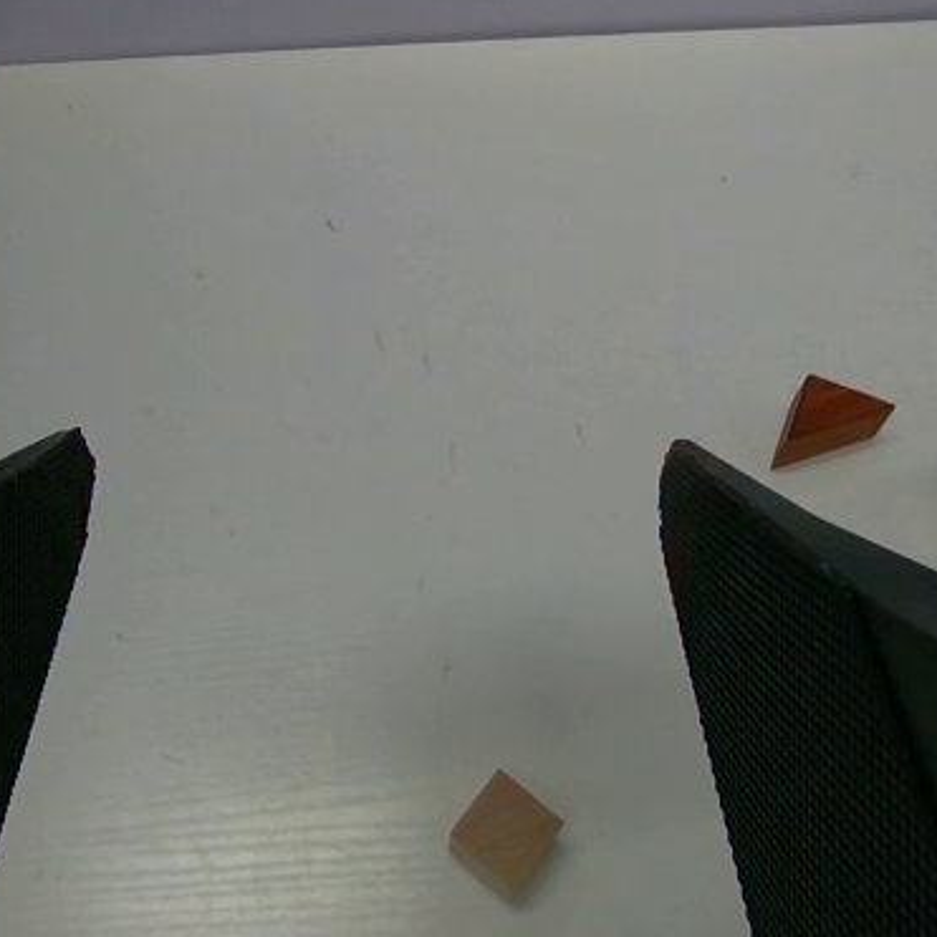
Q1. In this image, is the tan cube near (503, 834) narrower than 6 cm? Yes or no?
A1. yes

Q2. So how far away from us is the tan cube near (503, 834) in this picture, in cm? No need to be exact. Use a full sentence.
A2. The tan cube near (503, 834) has a depth from the camera of 36 cm.

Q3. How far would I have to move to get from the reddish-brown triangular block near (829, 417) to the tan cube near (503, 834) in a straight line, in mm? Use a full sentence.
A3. The vector from the reddish-brown triangular block near (829, 417) to the tan cube near (503, 834) has a length of 241 mm.

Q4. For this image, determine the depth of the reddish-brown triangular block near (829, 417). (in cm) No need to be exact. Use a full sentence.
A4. From the viewpoint of this photo, the reddish-brown triangular block near (829, 417) is 46 cm away.

